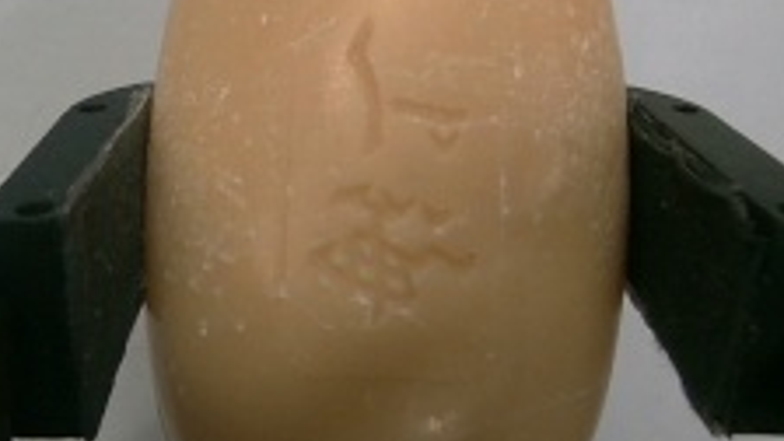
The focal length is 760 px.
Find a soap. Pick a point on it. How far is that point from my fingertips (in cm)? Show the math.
Where the fingertips would meet: at (366, 125), depth ≈ 10.8 cm
Soap: at (386, 155), depth ≈ 7.6 cm
Ahead = object depth - fingertip depth = 7.6 - 10.8 = -3.2 cm
Right of the fingertips ≈ 0.1 cm
Down from the fingertips ≈ 0.4 cm
Distance = √(ahead² + right² + down²) = √((-3.2)² + 0.1² + 0.4²) = 3.2 cm
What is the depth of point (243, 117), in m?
0.078
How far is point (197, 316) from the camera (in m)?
0.078
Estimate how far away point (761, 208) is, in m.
0.071
